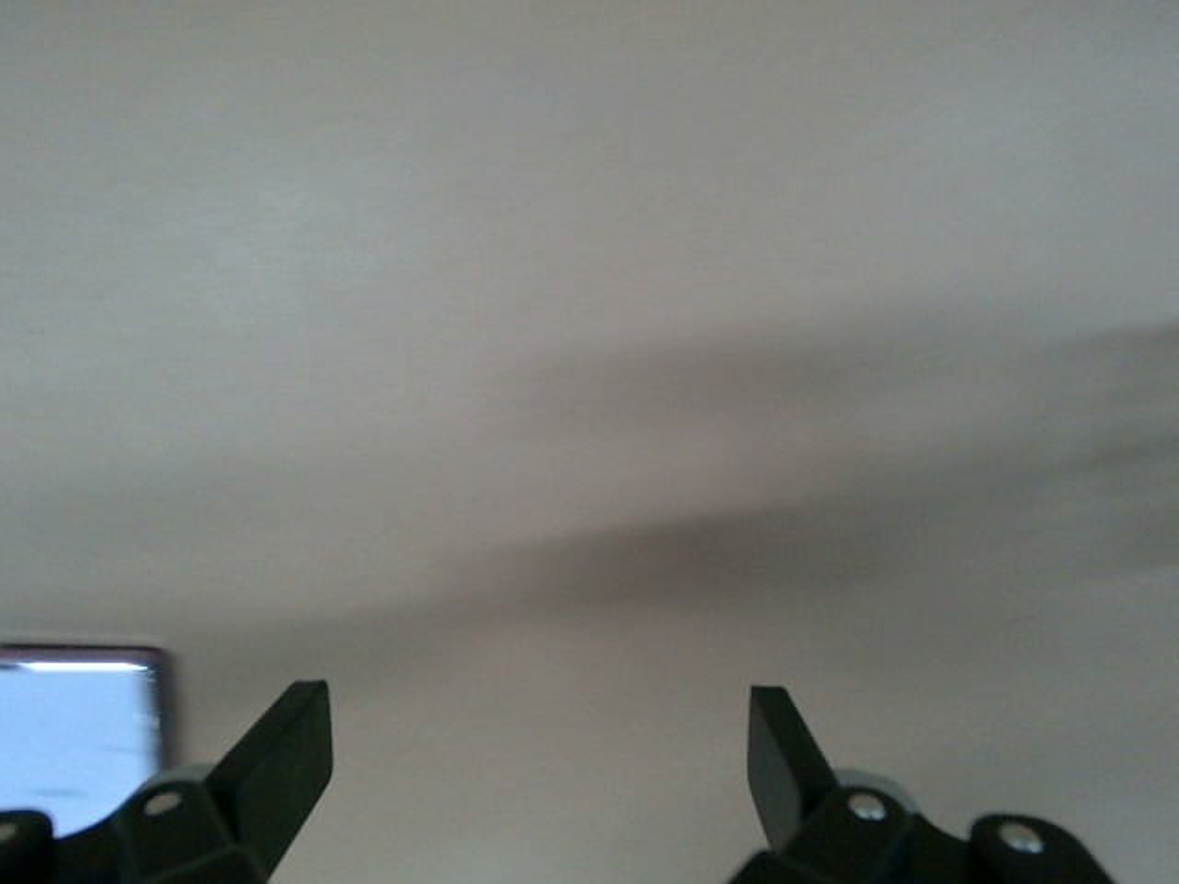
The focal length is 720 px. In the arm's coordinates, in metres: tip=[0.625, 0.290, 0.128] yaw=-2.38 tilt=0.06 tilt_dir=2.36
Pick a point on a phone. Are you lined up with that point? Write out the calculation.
Phone: pixel (83, 709)
Spot straight below the gripper: (563, 537)
Offset right in the image ≈ -0.197 m
Offset up in the image ≈ -0.066 m
Image right, in the arm's axes = (cos(yaw), sin(yaw)) = (cos(-2.38), sin(-2.38)) = (-0.724, -0.690)
Image up, in the arm's axes = (-sin(yaw), cos(yaw)) = (0.690, -0.724)
Move = offset right × image right + offset up × image up = -0.197 × (-0.724, -0.690) + (-0.066) × (0.690, -0.724) = (0.097, 0.184) m
New position = tip + move = (0.625, 0.290) + (0.097, 0.184) = (0.722, 0.474) m
Length of the move = √(0.097² + 0.184²) = 0.208 m
Lined up (within 0.02 m)? 0.208 ≥ 0.02, so no
